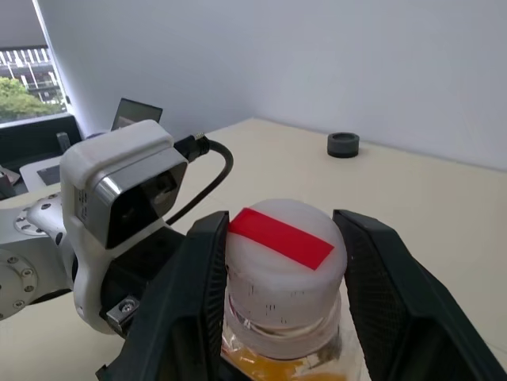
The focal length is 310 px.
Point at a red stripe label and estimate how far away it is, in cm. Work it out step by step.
Location: (293, 242)
Endpoints: (236, 217), (325, 258)
Size in pixels = sqrt((325 - 236)^2 + (258 - 217)^2) = 98 px
Actual size ≈ 3.0 cm
Distance = focal length * actual size / size in pixels = 310 * 3.0 / 98 = 9.5 cm
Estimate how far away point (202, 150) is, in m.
0.187
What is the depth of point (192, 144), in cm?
18.0
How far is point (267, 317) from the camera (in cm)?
8.5
